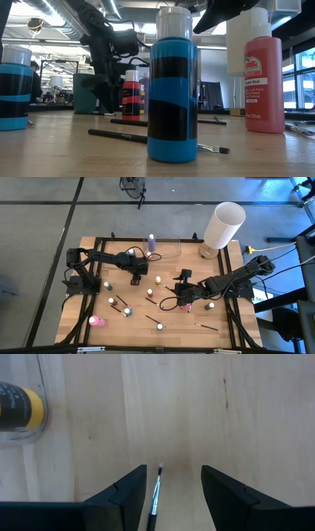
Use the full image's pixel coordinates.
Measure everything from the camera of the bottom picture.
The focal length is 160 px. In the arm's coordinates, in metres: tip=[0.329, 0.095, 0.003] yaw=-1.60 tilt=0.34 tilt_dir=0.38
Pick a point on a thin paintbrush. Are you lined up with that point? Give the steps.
Thin paintbrush: pixel (156, 494)
Spot straight below the gripper: (174, 468)
Offset right in the image ≈ -0.013 m
Offset up in the image ≈ -0.020 m
Image right, in the arm's axes = (cos(yaw), sin(yaw)) = (cos(-1.60), sin(-1.60)) = (-0.029, -1.000)
Image up, in the arm's axes = (-sin(yaw), cos(yaw)) = (1.000, -0.029)
Move = offset right × image right + offset up × image up = -0.013 × (-0.029, -1.000) + (-0.020) × (1.000, -0.029) = (-0.020, 0.014) m
Goal = tip + move = (0.329, 0.095) + (-0.020, 0.014) = (0.309, 0.109) m
Distance to move = √((-0.020)² + 0.014²) = 0.024 m
Lined up (within 0.02 m)? 0.024 ≥ 0.02, so no
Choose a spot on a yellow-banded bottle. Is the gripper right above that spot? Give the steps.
Yellow-banded bottle: pixel (20, 407)
Spot straight below the gripper: (174, 468)
Offset right in the image ≈ -0.101 m
Offset up in the image ≈ 0.044 m
Image right, in the arm's axes = (cos(yaw), sin(yaw)) = (cos(-1.60), sin(-1.60)) = (-0.029, -1.000)
Image up, in the arm's axes = (-sin(yaw), cos(yaw)) = (1.000, -0.029)
Move = offset right × image right + offset up × image up = -0.101 × (-0.029, -1.000) + 0.044 × (1.000, -0.029) = (0.047, 0.100) m
Goal = tip + move = (0.329, 0.095) + (0.047, 0.100) = (0.376, 0.195) m
Distance to move = √(0.047² + 0.100²) = 0.110 m
Lined up (within 0.02 m)? 0.110 ≥ 0.02, so no
